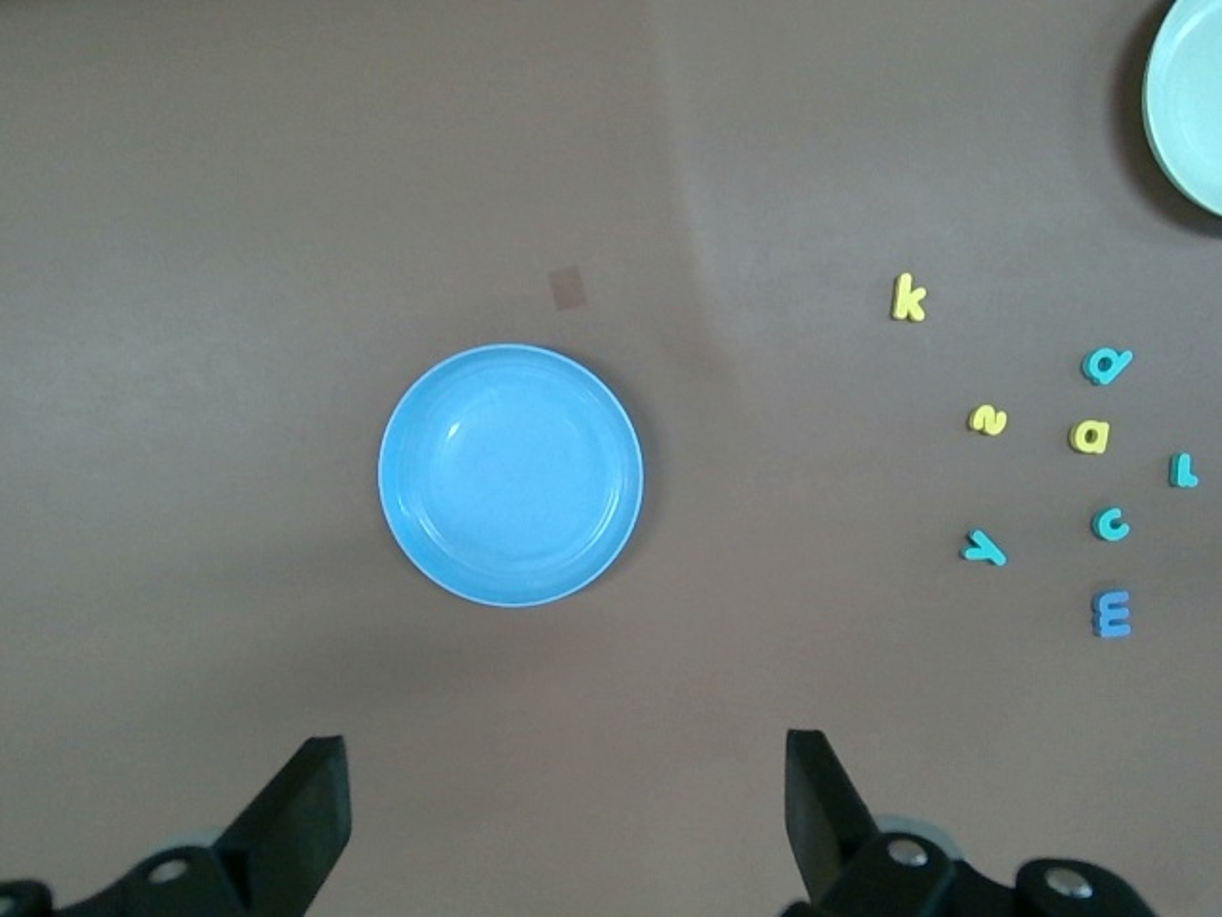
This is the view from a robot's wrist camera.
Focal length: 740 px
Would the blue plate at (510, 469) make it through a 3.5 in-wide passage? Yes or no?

no

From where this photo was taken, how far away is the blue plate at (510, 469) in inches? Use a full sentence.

Measured from the camera, the blue plate at (510, 469) is 22.5 in away.

